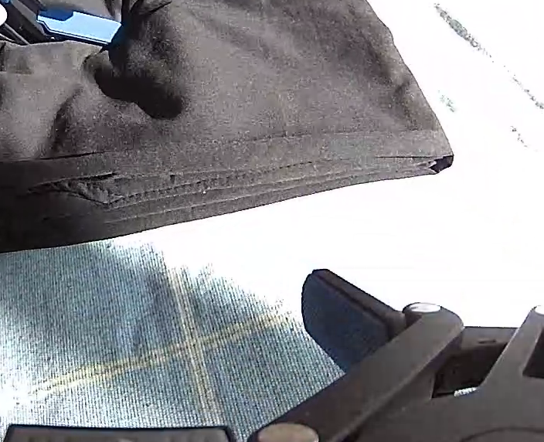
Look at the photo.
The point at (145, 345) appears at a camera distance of 24.5 cm.
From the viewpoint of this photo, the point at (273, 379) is 23.3 cm away.
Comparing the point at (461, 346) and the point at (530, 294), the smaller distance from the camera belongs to the point at (461, 346).
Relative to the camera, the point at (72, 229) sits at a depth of 27.5 cm.
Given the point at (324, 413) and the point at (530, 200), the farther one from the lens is the point at (530, 200).
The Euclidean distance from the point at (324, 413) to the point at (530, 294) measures 20.9 cm.
